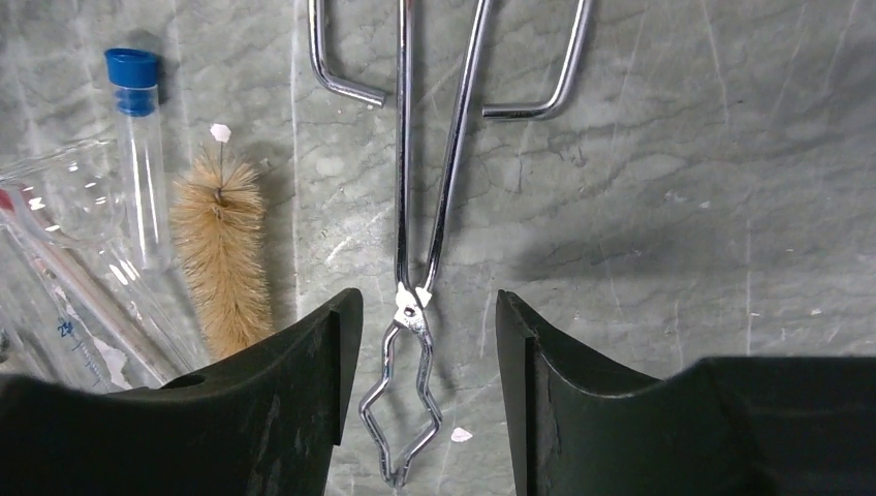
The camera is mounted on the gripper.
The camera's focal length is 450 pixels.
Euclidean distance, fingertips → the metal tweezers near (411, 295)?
2.2 cm.

